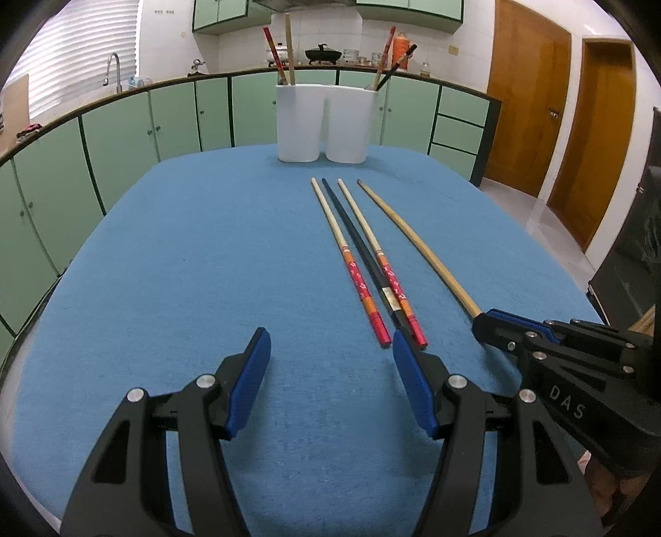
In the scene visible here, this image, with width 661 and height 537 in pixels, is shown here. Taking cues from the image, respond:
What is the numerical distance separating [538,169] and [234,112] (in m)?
2.957

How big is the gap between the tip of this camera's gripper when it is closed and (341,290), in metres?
0.047

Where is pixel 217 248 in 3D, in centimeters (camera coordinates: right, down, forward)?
(-9.7, -1.8, 19.8)

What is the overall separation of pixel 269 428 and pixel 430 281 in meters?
0.150

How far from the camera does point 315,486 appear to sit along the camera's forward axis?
0.081 meters

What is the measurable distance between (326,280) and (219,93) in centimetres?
215.5

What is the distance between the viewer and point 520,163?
1.827 meters

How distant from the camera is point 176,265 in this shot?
18.0cm

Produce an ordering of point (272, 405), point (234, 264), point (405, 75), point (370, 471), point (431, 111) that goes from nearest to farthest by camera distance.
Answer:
point (370, 471)
point (272, 405)
point (234, 264)
point (405, 75)
point (431, 111)

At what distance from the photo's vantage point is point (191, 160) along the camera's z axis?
383mm

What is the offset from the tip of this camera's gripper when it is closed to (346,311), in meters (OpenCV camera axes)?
(0.010, -0.009, 0.028)

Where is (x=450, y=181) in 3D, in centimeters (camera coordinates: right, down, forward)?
(19.3, -14.5, 36.3)

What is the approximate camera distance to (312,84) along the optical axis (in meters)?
0.278

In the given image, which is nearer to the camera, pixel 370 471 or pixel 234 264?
pixel 370 471

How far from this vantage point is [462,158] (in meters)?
1.571

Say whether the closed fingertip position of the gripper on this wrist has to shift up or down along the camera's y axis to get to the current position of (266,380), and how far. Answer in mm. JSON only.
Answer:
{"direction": "down", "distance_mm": 23}

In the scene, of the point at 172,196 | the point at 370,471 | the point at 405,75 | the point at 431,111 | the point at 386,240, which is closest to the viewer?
the point at 370,471

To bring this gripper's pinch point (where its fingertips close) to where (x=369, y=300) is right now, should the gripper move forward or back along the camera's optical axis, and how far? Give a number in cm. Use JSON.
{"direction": "forward", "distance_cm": 3.0}

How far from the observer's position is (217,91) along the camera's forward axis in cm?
149.6

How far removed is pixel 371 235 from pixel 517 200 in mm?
2309

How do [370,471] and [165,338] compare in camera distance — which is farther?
[165,338]

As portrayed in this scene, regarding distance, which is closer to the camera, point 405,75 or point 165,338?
point 165,338

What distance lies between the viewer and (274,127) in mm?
1797

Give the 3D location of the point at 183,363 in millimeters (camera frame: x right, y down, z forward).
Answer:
(-85, 53, 120)

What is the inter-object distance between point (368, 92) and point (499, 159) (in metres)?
2.392

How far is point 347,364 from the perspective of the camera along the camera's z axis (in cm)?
13.1

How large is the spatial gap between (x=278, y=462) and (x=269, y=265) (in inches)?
5.33
